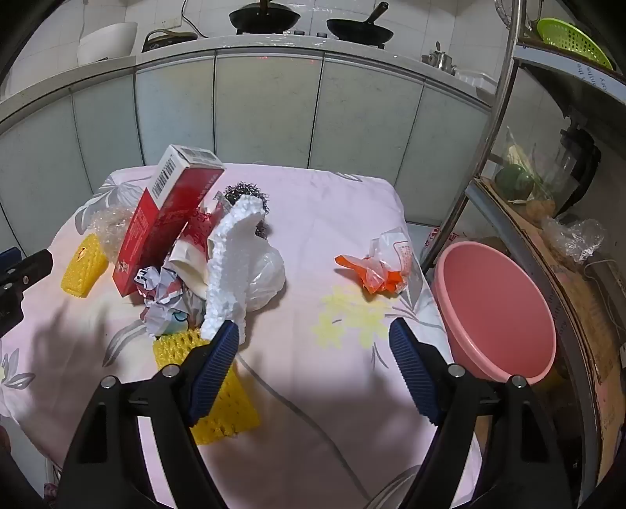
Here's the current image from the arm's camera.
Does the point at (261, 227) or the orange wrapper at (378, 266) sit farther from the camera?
Farther: the point at (261, 227)
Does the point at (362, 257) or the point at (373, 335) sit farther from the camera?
Farther: the point at (362, 257)
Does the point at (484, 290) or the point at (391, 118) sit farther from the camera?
Farther: the point at (391, 118)
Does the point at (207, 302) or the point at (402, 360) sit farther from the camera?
Farther: the point at (207, 302)
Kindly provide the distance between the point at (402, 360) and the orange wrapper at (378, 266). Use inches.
Best guess: 4.6 inches.
